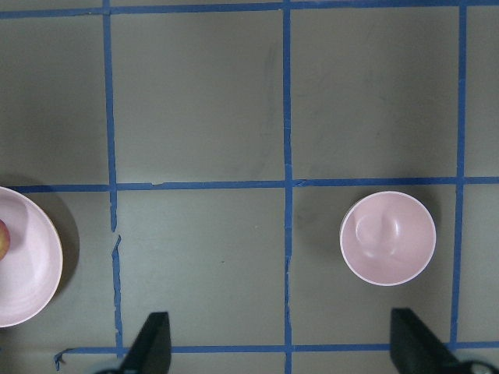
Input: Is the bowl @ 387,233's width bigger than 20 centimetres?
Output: No
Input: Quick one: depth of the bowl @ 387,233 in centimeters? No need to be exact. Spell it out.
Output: Fifty centimetres
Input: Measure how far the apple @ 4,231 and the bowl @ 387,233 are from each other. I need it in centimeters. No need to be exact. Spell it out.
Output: Fifty-two centimetres
